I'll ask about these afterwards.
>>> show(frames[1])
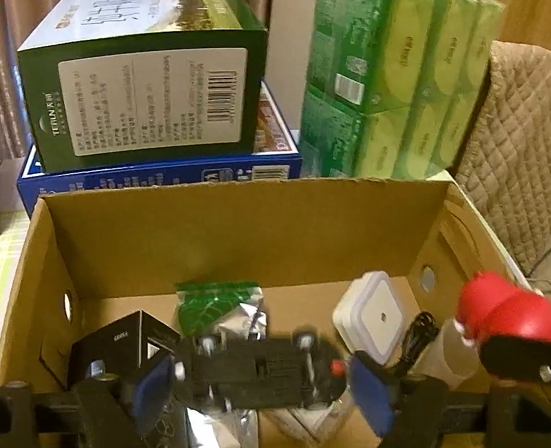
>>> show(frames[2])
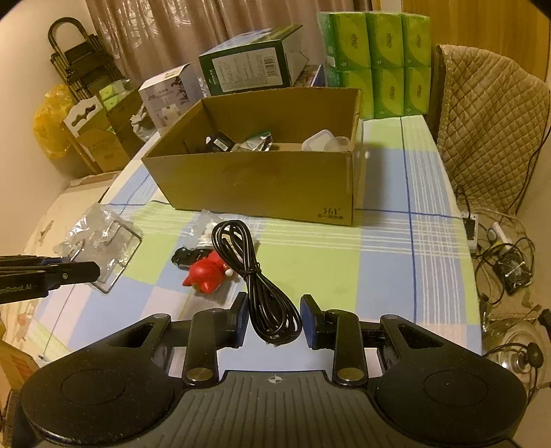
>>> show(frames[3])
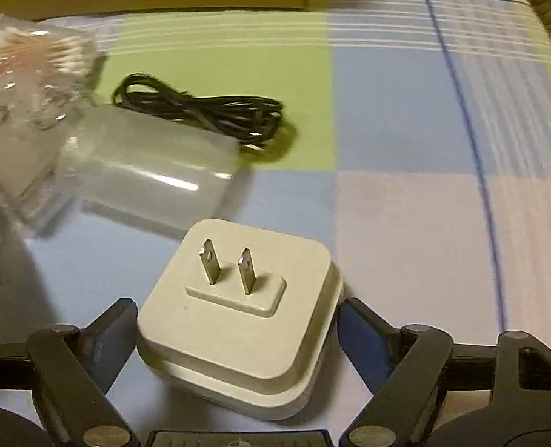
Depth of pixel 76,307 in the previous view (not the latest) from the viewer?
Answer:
Maybe 0.369 m.
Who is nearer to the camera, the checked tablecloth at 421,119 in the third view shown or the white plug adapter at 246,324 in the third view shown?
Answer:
The white plug adapter, I think.
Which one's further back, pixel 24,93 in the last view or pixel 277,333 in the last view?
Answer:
Pixel 24,93 in the last view.
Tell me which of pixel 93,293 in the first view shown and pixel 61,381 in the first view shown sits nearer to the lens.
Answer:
Pixel 61,381 in the first view shown is nearer.
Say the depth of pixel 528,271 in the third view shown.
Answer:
Depth: 0.184 m.
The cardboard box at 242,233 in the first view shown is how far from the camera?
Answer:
Estimated at 0.331 m.
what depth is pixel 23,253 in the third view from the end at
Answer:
Approximately 0.227 m.
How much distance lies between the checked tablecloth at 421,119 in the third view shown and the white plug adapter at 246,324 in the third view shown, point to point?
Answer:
Around 0.163 m.
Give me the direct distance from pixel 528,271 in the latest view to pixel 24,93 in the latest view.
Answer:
Somewhere around 0.256 m.
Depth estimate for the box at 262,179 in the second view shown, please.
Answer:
Roughly 0.337 m from the viewpoint.
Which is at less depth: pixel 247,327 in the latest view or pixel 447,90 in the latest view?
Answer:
Pixel 247,327 in the latest view is closest.
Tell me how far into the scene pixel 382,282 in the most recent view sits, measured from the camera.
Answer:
I'd estimate 0.188 m.
